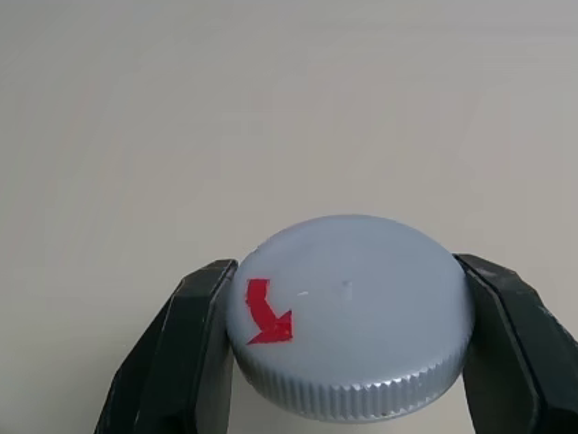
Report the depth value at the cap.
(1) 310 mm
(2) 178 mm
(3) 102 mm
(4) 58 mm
3
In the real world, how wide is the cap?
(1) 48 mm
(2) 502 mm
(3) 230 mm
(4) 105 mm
1
